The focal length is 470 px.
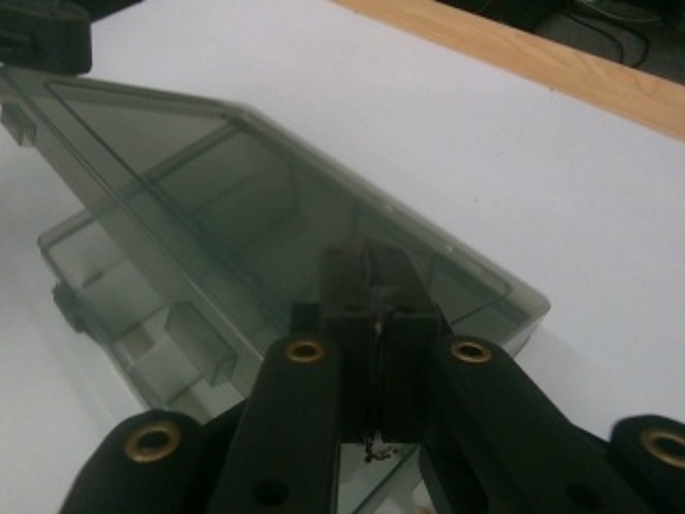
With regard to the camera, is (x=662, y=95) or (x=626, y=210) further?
(x=662, y=95)

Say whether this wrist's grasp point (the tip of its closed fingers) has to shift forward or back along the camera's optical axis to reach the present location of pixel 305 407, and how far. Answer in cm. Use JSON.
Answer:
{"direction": "back", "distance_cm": 5.4}

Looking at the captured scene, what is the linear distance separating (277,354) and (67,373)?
0.666 feet

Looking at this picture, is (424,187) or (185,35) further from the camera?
(185,35)

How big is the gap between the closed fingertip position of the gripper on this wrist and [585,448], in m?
0.066

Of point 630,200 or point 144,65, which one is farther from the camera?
point 144,65

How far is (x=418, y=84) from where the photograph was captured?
0.356 meters

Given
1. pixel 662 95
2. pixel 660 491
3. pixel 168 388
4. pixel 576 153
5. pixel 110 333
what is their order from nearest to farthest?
pixel 660 491, pixel 168 388, pixel 110 333, pixel 576 153, pixel 662 95

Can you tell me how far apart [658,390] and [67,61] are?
0.280 metres

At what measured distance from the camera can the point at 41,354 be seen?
9.03 inches

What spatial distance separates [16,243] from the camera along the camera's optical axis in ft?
0.910

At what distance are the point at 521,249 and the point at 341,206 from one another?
0.104 m

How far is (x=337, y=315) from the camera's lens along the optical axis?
0.251 feet

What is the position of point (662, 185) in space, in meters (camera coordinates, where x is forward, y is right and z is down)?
(0.282, 0.186, -0.042)

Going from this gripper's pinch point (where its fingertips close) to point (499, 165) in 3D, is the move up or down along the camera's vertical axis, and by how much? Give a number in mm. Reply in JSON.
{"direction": "up", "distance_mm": 63}

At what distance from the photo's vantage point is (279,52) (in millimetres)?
398

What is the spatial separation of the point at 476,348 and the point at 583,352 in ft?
0.571

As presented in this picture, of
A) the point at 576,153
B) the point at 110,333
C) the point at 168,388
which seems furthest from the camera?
the point at 576,153

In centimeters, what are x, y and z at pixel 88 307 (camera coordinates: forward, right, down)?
(20.3, -11.5, 2.3)

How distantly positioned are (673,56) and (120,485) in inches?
73.15

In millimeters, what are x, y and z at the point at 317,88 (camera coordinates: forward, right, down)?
(360, -20, -130)

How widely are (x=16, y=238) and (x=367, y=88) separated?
10.40 inches

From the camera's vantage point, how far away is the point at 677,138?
33.7 centimetres

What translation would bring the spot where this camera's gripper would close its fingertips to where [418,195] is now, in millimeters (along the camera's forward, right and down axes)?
(173, 44, -43)

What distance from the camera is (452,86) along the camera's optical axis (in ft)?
1.157

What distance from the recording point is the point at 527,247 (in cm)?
25.8

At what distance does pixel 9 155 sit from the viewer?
33.2 centimetres
